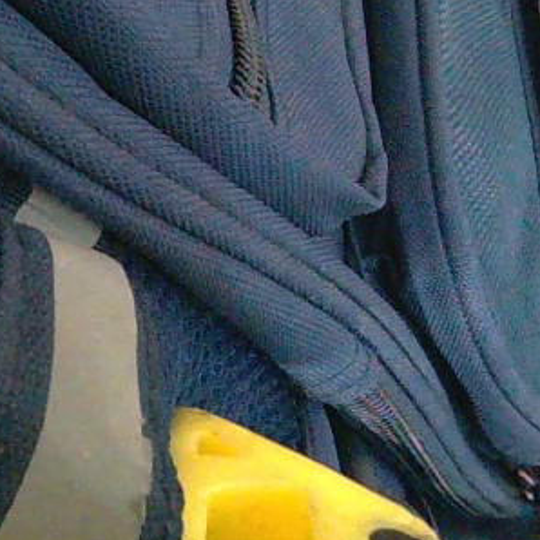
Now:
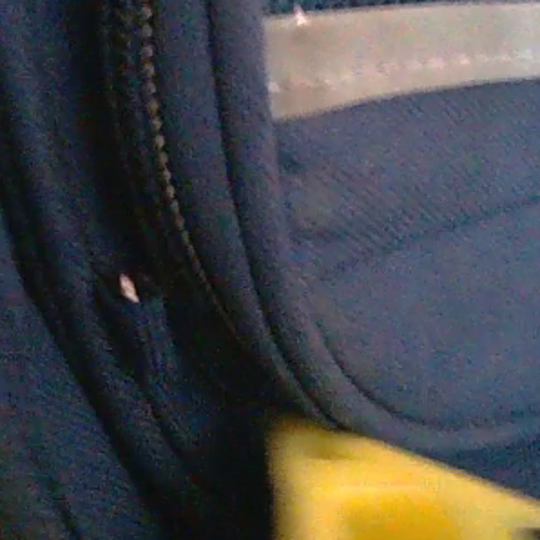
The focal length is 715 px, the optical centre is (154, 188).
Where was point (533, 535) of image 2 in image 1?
on the gripper
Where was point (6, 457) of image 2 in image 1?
on the gripper
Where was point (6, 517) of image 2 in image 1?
on the gripper
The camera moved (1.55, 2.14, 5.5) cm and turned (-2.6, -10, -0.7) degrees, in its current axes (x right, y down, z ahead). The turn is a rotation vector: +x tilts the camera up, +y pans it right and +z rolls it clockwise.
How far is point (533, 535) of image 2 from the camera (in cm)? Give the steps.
In image 1: it moves with the camera, so can't triangulate
Depth by eye ≈ 6.1 cm
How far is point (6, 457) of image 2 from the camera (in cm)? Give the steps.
In image 1: it moves with the camera, so can't triangulate
Depth by eye ≈ 6.3 cm
